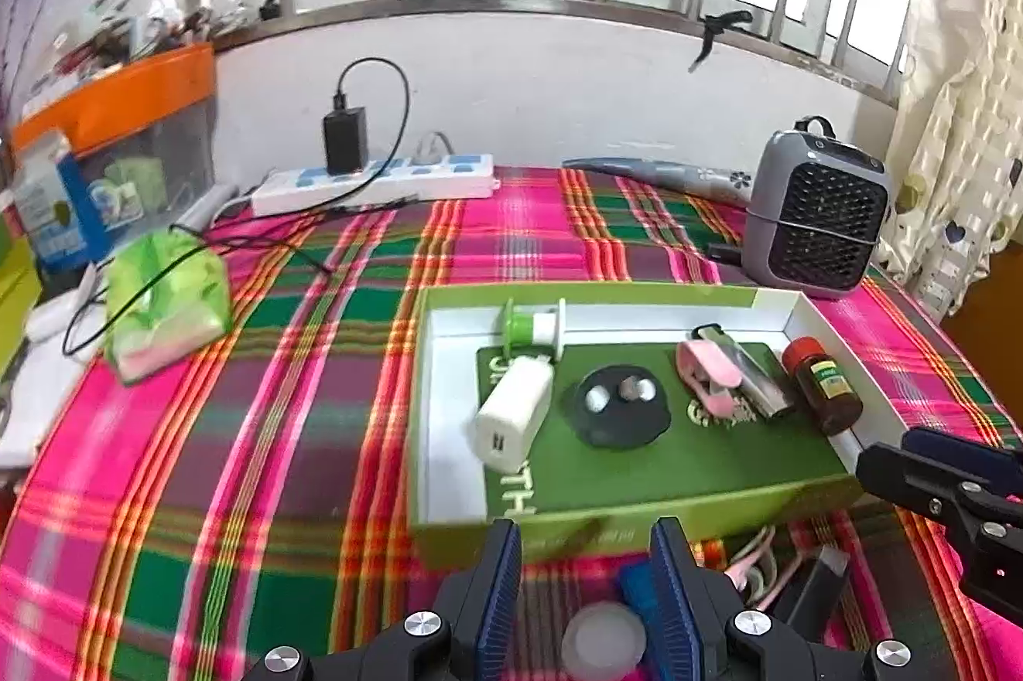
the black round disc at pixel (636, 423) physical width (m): 0.047
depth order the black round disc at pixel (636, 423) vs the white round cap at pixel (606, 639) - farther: black round disc
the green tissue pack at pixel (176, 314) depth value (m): 0.206
